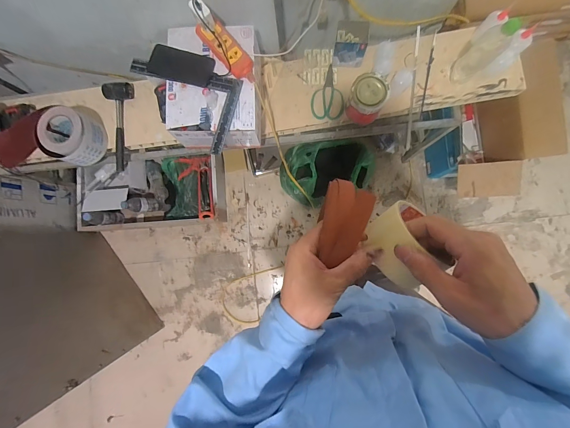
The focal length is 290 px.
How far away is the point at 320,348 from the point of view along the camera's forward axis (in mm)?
351

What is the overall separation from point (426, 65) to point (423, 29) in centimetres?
30.9

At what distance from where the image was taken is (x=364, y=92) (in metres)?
0.765

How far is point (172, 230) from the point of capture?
1.363m

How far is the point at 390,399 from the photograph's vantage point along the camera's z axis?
0.250 meters

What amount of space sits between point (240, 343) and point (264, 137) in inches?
27.06

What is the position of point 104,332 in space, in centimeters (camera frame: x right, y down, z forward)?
(-63.2, 41.5, 102.5)

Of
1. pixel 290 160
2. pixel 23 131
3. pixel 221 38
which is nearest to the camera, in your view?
pixel 221 38

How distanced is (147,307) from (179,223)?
400mm

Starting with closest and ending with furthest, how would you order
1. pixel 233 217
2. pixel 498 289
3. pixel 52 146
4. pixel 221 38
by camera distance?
pixel 498 289 < pixel 221 38 < pixel 52 146 < pixel 233 217

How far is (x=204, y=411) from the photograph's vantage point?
303mm

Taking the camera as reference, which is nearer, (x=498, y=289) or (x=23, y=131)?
(x=498, y=289)

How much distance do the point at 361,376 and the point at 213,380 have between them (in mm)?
160

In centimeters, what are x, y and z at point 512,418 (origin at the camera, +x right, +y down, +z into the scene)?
(15.7, 14.1, 20.2)

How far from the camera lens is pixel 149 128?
0.949 m

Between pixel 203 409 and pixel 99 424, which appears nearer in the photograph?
pixel 203 409

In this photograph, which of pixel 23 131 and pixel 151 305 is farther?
pixel 151 305

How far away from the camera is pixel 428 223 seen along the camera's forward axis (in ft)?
0.910

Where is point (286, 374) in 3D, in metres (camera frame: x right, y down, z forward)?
(0.001, 0.170, 0.309)

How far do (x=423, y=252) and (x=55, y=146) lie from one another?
3.138 ft

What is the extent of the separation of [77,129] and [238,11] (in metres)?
0.543

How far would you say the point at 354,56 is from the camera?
2.673 feet

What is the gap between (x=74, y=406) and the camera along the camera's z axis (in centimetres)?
126.8
